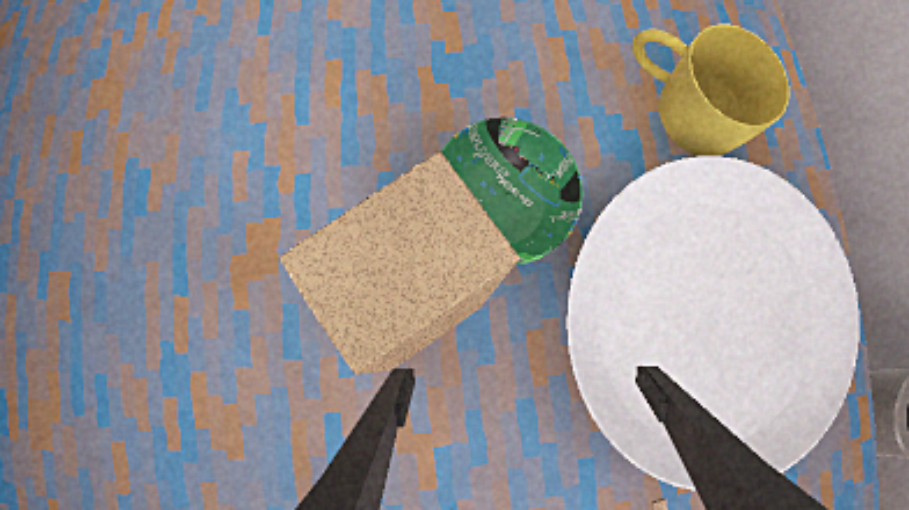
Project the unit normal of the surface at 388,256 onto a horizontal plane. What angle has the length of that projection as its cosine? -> 90 deg.
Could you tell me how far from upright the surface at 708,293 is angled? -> 90 deg.
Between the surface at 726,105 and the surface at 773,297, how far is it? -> 18 cm.
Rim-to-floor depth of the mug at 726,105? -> 7 cm.
